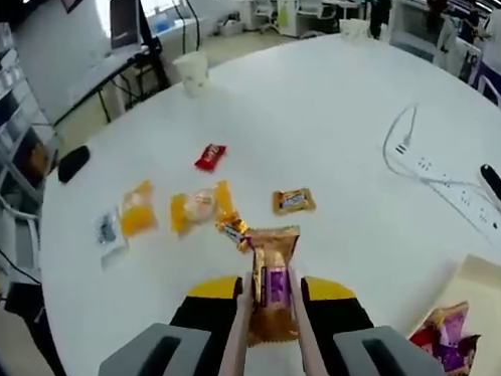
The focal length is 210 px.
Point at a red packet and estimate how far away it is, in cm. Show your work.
Position in the image: (213, 151)
Edge pixels: (202, 169), (217, 145)
Size in the image = sqrt((217 - 202)**2 + (169 - 145)**2) = 28 px
Physical size ~ 3.8 cm
Distance = focal length * physical size / size in the image = 210 * 3.8 / 28 = 28.5 cm
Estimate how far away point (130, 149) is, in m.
0.320
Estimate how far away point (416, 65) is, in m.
0.500
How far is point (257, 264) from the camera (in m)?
0.127
